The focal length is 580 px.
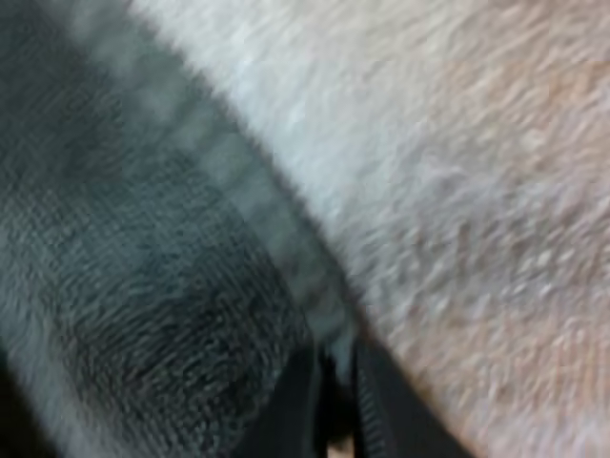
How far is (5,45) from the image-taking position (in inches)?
5.46

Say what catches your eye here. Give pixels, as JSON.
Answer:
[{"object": "crumpled grey-green towel", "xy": [144, 285]}]

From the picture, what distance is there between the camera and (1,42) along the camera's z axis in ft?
0.452

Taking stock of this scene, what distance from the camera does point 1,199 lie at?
5.72 inches

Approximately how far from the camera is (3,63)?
0.461ft
